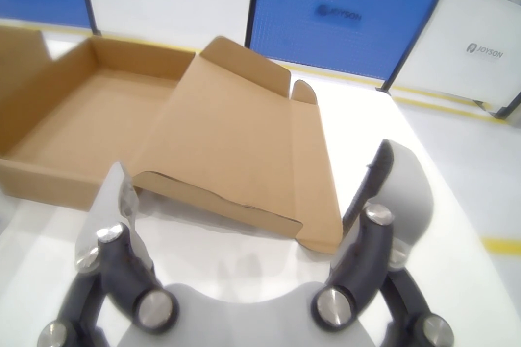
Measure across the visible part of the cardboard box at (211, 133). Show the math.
Actual span ≈ 48.4 cm
Edges: (8, 97), (327, 154)
Apparent span = √((327 - 8)² + (154 - 97)²) = 324 px
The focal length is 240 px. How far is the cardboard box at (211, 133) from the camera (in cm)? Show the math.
Distance from the camera = focal length · actual span / apparent span = 240 · 48.4 / 324 = 35.9 cm
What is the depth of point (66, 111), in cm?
38.5
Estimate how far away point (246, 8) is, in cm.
201.3
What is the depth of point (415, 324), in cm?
6.3
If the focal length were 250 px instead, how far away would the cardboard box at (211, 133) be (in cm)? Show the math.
Distance from the camera = focal length · actual span / apparent span = 250 · 48.4 / 324 = 37.3 cm
